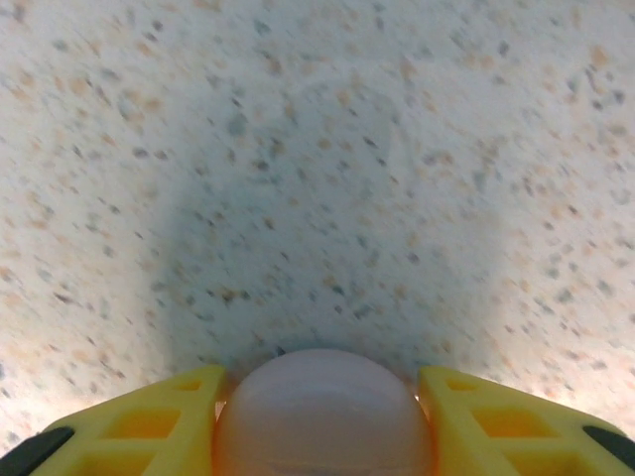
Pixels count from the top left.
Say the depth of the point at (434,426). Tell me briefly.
It's about 80 millimetres away.
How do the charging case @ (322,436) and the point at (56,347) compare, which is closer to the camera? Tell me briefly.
It's the charging case @ (322,436).
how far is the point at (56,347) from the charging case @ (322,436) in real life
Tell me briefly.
Around 69 millimetres.
